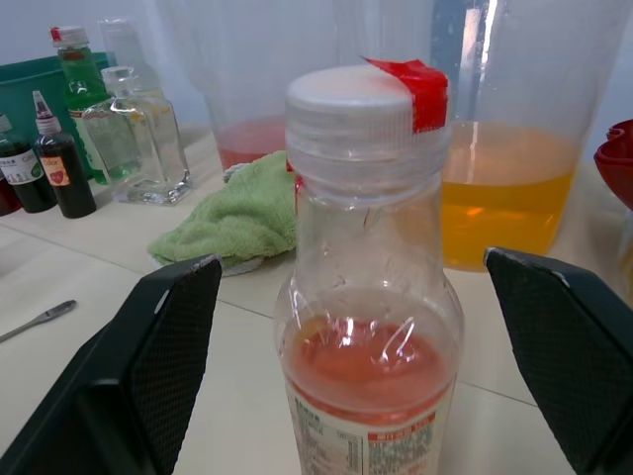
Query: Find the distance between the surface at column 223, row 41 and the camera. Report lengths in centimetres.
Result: 38.1 centimetres.
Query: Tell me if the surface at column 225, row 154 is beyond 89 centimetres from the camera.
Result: No.
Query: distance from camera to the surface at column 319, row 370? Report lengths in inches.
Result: 4.7 inches.
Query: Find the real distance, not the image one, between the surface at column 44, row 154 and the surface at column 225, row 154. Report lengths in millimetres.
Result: 202 millimetres.
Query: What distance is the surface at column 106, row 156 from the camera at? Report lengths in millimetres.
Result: 478 millimetres.
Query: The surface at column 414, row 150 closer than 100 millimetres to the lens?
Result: Yes.
